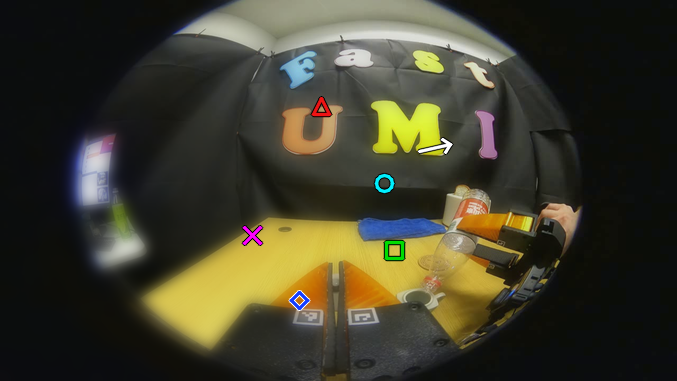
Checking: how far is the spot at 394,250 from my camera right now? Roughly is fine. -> 455mm.
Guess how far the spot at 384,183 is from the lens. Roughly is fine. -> 713mm.
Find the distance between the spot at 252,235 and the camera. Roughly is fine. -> 527mm.
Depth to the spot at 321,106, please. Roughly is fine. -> 756mm.
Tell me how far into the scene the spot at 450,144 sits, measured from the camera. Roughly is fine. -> 631mm.
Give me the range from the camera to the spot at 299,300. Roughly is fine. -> 86mm.
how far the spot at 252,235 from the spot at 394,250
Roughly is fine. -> 472mm.
